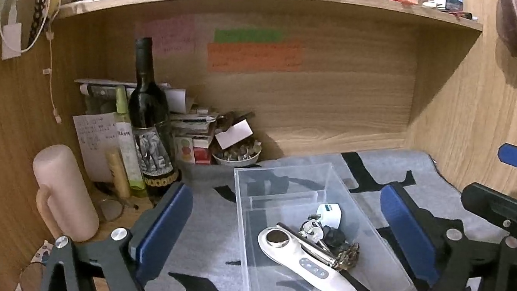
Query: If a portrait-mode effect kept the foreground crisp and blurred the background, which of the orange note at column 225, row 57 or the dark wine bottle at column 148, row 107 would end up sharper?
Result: the dark wine bottle
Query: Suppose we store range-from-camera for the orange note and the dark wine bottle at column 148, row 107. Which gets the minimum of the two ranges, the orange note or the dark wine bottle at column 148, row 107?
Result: the dark wine bottle
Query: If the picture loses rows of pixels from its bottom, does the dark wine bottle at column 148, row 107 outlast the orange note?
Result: no
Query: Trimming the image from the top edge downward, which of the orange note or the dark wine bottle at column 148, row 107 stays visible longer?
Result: the dark wine bottle
